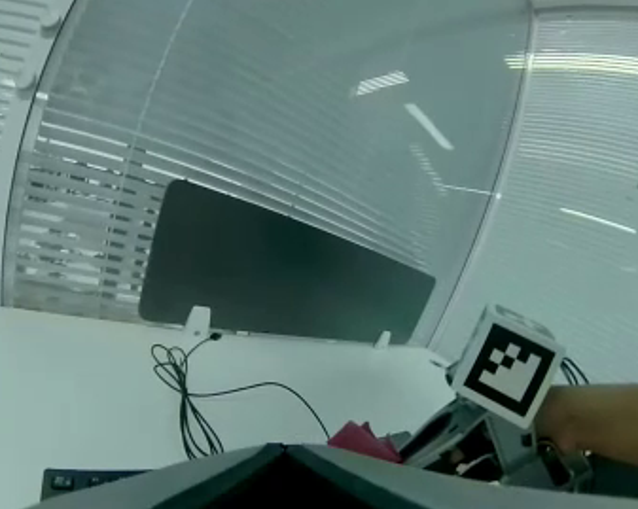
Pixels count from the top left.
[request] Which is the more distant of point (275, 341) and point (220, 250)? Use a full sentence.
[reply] Comparing point (275, 341) with point (220, 250), the object at greater depth is point (275, 341).
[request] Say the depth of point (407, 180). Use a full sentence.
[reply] Point (407, 180) has a depth from the camera of 757 mm.
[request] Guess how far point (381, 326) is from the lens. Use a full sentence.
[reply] Point (381, 326) has a depth from the camera of 797 mm.
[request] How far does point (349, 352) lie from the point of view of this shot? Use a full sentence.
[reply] From the lens, point (349, 352) is about 683 mm away.
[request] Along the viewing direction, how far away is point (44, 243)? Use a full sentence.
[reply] Looking through the camera, point (44, 243) is about 322 mm away.
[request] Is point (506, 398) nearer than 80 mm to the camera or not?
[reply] No
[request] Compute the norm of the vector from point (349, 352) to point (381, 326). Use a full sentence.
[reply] Taking depth into account, point (349, 352) and point (381, 326) are 159 mm apart.
